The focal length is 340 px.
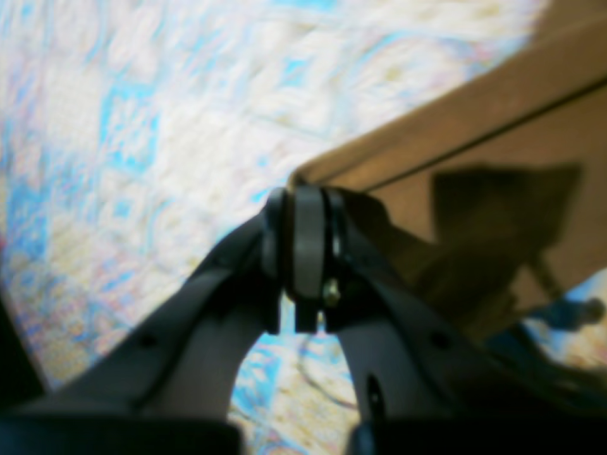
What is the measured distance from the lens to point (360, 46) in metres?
0.239

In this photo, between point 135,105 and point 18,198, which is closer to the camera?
point 135,105

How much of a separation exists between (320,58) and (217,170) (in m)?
0.131

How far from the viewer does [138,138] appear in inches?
13.83

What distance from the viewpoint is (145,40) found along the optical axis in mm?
323

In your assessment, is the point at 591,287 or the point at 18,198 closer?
the point at 591,287

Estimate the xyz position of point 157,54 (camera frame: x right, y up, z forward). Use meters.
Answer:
(-0.136, 0.161, 0.320)

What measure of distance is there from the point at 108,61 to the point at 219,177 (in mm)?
179

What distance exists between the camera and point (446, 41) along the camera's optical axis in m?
0.216

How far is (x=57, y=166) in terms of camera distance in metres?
0.423

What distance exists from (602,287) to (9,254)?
700 millimetres

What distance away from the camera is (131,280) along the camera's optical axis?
397 mm

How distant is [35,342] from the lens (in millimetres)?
523

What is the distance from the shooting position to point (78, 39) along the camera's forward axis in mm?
364

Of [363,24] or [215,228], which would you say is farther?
[215,228]

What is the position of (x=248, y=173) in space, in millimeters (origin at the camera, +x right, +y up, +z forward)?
(-47, 47, 299)

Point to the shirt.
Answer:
[556, 127]

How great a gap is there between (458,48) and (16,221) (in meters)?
0.591
